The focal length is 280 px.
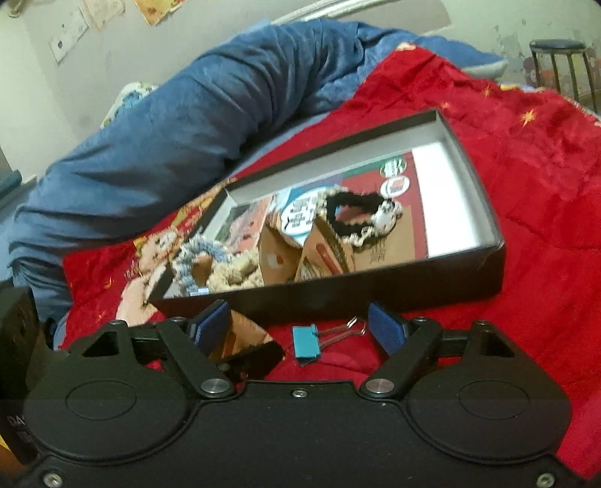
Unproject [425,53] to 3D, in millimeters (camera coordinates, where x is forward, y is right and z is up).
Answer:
(432, 256, 370)

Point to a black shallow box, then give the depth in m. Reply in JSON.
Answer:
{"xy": [375, 289], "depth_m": 0.153}

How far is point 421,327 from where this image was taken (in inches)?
3.33

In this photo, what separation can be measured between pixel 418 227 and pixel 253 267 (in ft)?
0.487

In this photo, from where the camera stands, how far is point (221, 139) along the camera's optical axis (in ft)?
1.941

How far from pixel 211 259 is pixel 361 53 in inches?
26.31

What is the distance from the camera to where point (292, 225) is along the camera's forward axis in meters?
0.295

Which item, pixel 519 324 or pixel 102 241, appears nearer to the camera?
pixel 519 324

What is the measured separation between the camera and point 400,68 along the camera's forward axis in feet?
1.497

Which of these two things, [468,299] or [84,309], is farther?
[84,309]

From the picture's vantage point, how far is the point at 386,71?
47.5cm

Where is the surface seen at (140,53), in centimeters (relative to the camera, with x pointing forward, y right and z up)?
(88.2, -69.0, 79.8)

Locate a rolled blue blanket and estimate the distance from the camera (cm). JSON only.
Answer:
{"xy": [188, 124], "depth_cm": 52.9}

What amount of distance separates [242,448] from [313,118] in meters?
0.716

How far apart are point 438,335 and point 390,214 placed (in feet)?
0.465

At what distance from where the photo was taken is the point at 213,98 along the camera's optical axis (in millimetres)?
534

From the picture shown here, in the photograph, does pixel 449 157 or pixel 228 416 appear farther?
pixel 449 157

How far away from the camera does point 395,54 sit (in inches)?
18.77

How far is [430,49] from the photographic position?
446mm

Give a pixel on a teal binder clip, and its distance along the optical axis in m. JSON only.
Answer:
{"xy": [307, 344], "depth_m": 0.169}
